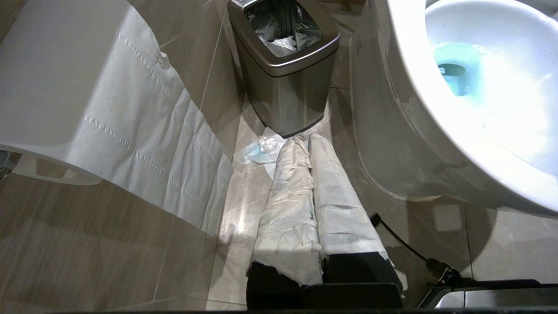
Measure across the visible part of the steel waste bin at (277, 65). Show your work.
Real size ~ 23.1 cm
Endpoints: (242, 71), (336, 57)
Apparent size = sqrt((336 - 242)**2 + (71 - 57)**2) = 95 px
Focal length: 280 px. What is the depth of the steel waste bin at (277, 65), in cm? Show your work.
Depth = focal length * real size / apparent size = 280 * 23.1 / 95 = 68.1 cm
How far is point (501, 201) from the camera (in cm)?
36.2
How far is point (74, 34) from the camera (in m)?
0.172
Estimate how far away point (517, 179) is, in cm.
32.8
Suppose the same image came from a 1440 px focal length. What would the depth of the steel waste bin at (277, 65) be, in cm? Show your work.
Depth = focal length * real size / apparent size = 1440 * 23.1 / 95 = 350.1 cm
